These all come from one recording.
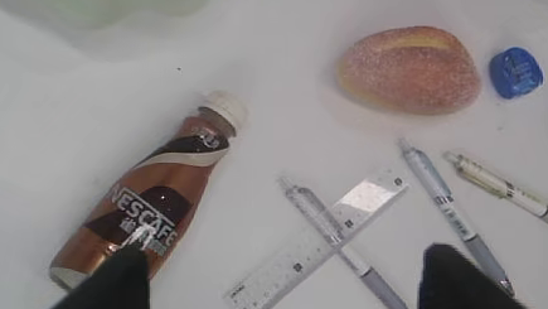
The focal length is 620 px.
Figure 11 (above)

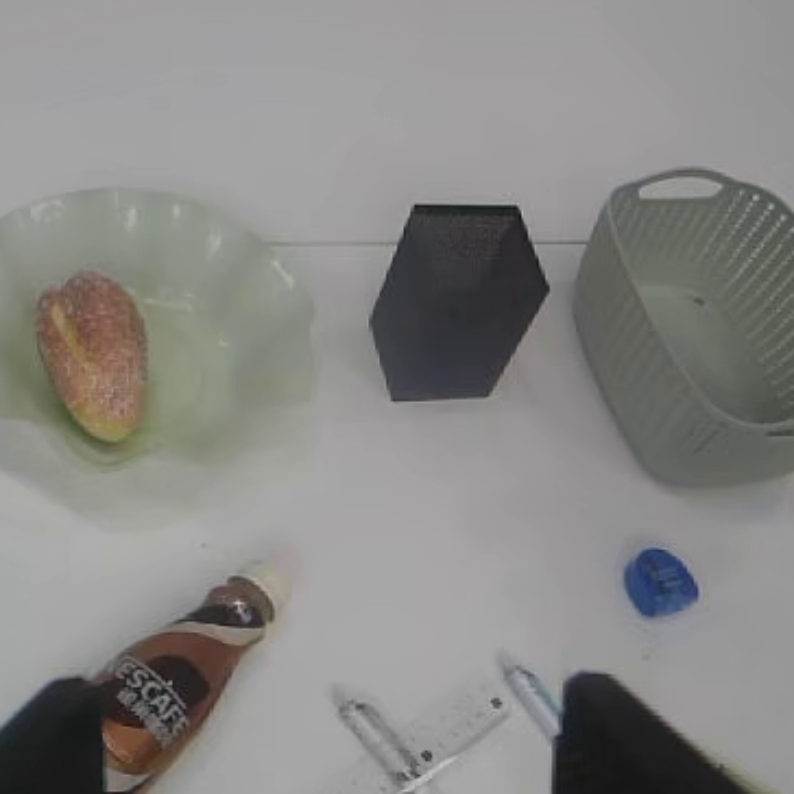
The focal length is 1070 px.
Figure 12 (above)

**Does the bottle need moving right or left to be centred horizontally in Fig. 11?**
Right

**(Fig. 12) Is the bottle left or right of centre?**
Left

